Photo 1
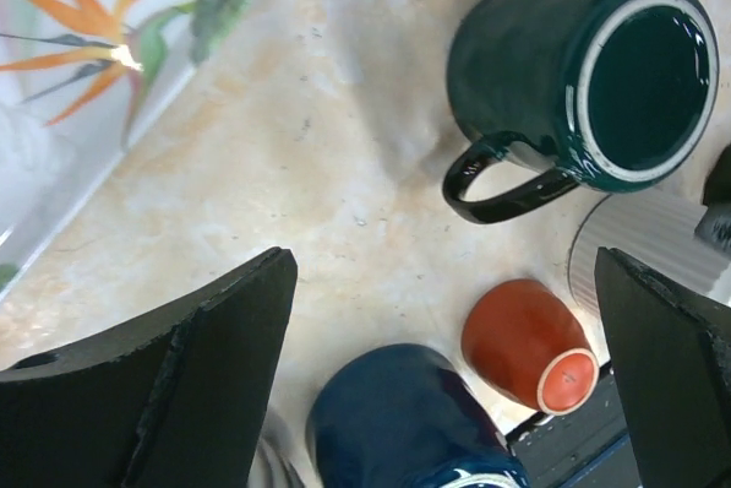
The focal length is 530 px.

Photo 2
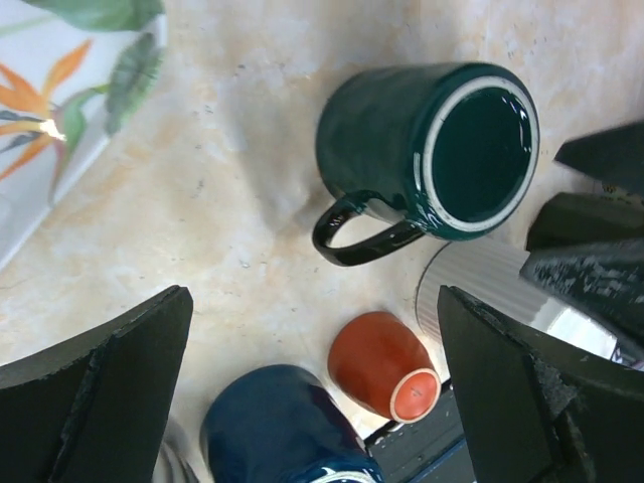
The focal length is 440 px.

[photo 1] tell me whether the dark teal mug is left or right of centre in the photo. right
